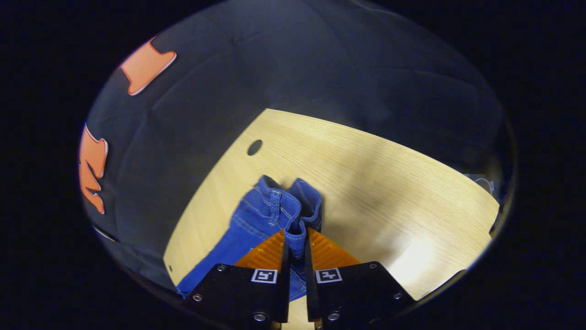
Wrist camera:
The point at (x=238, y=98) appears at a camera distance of 0.361 m.
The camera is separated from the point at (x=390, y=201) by 0.142 m.
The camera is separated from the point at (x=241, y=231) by 0.216 m.
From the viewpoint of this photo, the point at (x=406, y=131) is 0.378 m away.
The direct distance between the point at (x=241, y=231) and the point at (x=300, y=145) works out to 0.204 m.
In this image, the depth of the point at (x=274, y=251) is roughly 0.093 m.
